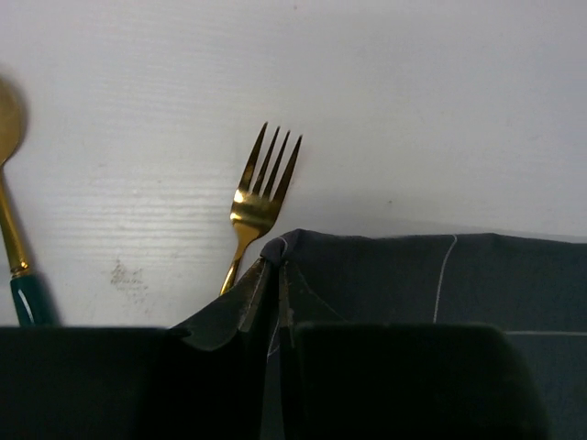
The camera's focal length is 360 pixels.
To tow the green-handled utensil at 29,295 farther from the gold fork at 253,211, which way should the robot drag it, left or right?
left
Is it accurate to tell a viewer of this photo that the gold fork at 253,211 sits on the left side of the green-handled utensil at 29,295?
no
